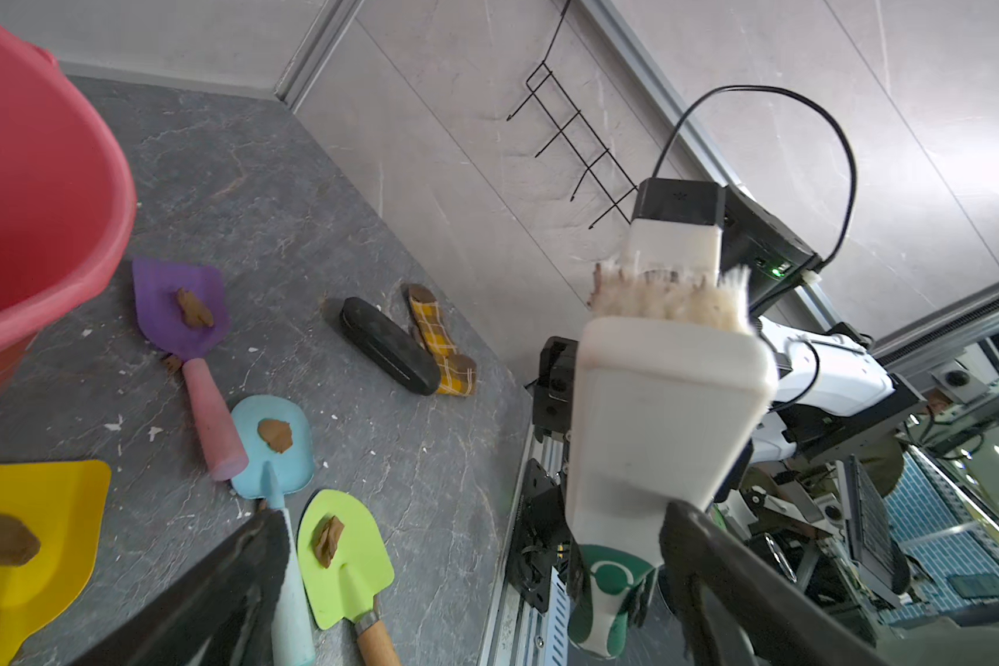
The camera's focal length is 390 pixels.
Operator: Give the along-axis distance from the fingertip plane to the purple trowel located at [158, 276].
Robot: 27.0 cm.
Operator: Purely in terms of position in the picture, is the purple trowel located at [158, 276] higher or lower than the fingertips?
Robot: The purple trowel located at [158, 276] is higher in the picture.
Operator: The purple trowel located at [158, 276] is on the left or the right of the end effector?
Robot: It's left for the purple trowel located at [158, 276].
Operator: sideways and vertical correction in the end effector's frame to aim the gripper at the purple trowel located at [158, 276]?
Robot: Move 28.8 cm left and 4.7 cm down.
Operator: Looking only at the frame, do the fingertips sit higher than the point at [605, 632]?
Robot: Yes.
